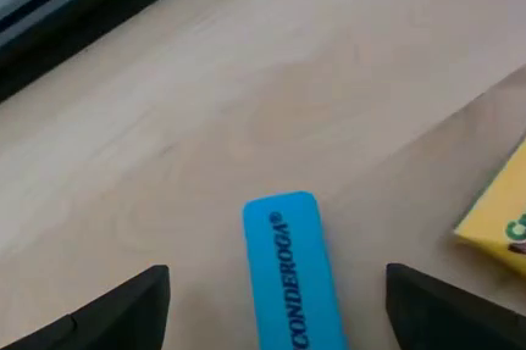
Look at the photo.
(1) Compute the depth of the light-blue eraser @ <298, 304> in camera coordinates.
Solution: From the lens, the light-blue eraser @ <298, 304> is about 3.6 inches away.
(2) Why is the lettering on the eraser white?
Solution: It isn't white; it's black.
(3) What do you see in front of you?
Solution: A blue eraser with printed lettering lies on a light wood-toned surface between my black gripper fingers, with part of a yellow object at the right edge and something black in the top-left corner.
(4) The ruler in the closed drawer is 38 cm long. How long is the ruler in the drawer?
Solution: The ruler in the drawer is 38 cm long.
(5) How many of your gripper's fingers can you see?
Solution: Two
